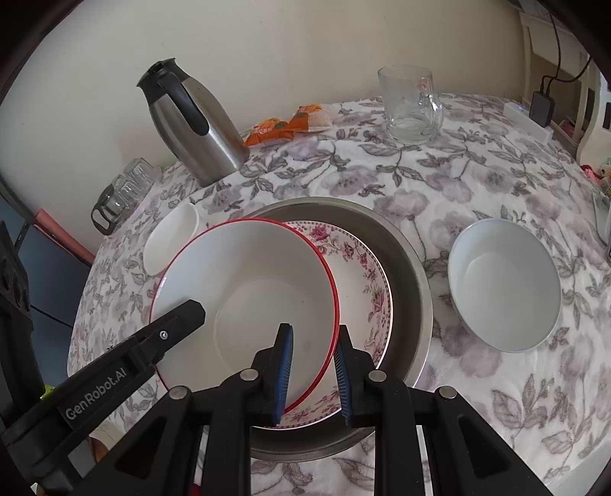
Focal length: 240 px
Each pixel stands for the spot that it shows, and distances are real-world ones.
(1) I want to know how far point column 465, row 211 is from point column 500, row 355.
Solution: 6.3 inches
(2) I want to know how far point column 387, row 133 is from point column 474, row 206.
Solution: 7.5 inches
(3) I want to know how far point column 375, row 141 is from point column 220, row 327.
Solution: 13.0 inches
